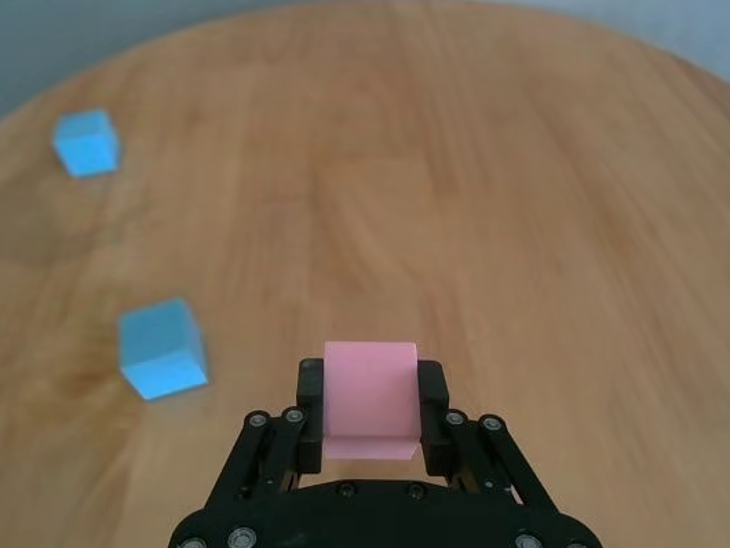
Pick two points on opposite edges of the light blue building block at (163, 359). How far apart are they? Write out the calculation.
Physical size ≈ 4.2 cm
Endpoints: (148, 305), (173, 393)
Apparent size = sqrt((173 - 148)^2 + (393 - 305)^2) = 91 px
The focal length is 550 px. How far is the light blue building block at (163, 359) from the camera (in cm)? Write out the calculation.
Distance = focal length * physical size / apparent size = 550 * 4.2 / 91 = 25.4 cm
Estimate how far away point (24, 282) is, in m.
0.311
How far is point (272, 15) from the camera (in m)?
0.514
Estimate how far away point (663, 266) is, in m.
0.275
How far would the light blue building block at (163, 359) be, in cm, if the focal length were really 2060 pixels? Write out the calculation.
Distance = focal length * physical size / apparent size = 2060 * 4.2 / 91 = 95.1 cm
